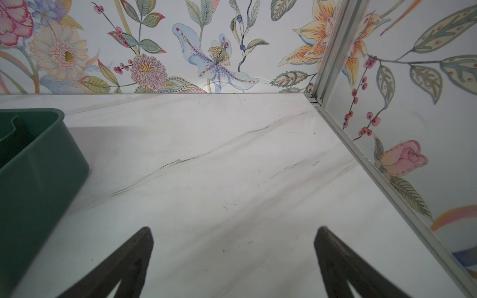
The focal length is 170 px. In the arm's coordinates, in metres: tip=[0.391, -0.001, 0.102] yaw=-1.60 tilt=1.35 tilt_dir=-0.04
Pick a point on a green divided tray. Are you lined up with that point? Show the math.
Green divided tray: pixel (43, 165)
Where the gripper would land if it went straight down: (227, 283)
Offset right in the picture ≈ -0.181 m
Offset up in the picture ≈ 0.073 m
Picture right, in the arm's axes = (cos(yaw), sin(yaw)) = (cos(-1.60), sin(-1.60)) = (-0.029, -1.000)
Picture up, in the arm's axes = (-sin(yaw), cos(yaw)) = (1.000, -0.029)
Move = offset right · picture right + offset up · picture up = -0.181 · (-0.029, -1.000) + 0.073 · (1.000, -0.029) = (0.078, 0.179) m
Goal = tip + move = (0.391, -0.001) + (0.078, 0.179) = (0.469, 0.178) m
Length of the move = √(0.078² + 0.179²) = 0.195 m
Lined up (within 0.02 m)? 0.195 ≥ 0.02, so no
